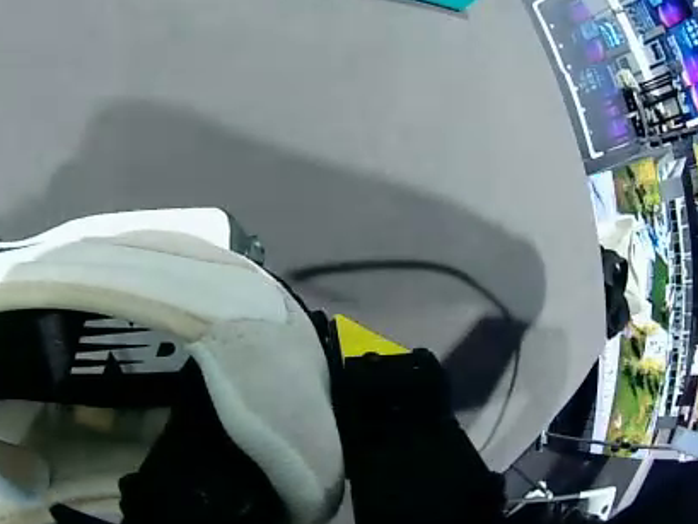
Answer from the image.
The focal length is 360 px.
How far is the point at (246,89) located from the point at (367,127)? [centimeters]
11.0 cm
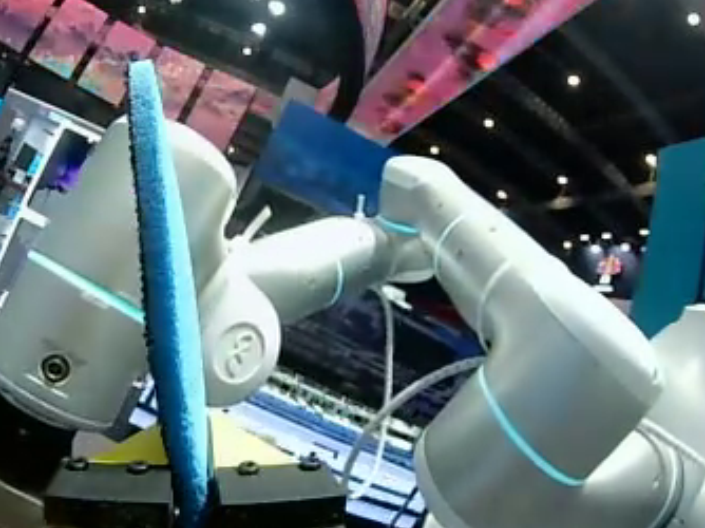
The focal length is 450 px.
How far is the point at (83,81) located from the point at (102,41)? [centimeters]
71.1 cm
